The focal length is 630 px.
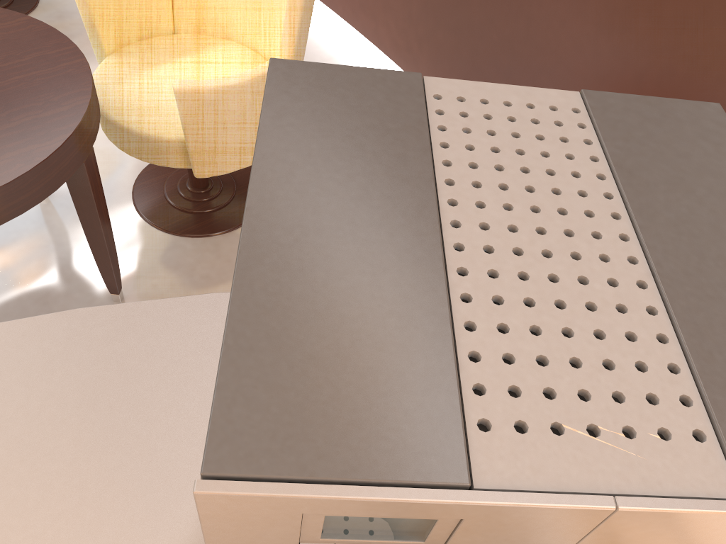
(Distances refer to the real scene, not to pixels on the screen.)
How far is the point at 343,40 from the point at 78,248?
1724 mm

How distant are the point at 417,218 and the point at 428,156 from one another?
1.8 inches

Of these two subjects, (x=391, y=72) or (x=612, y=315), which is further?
(x=391, y=72)

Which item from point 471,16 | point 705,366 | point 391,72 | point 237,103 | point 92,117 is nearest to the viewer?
point 705,366

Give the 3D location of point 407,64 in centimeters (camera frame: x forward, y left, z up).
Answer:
(279, -20, 92)

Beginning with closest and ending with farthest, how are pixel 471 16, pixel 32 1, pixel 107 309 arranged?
pixel 107 309, pixel 471 16, pixel 32 1

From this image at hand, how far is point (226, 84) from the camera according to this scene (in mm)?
1634

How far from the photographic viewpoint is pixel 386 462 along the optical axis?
0.67 feet

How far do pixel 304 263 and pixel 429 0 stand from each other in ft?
8.27

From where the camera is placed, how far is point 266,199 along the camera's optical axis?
28 cm

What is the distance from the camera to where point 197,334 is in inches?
24.7

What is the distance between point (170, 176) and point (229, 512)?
2270 millimetres

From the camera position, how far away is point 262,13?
6.69 ft

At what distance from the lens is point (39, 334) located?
606mm

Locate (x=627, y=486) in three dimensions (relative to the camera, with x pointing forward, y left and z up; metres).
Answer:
(0.21, -0.09, -0.07)

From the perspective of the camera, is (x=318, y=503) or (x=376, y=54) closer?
(x=318, y=503)

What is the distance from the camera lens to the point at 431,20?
2548 mm

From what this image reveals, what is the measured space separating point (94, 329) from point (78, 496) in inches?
6.5

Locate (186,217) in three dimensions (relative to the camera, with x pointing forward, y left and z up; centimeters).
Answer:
(222, 62, 19)

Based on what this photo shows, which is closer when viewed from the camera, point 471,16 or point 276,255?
point 276,255

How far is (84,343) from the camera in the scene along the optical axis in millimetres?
606

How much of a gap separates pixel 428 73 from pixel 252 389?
2.64 m

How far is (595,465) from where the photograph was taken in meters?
0.21
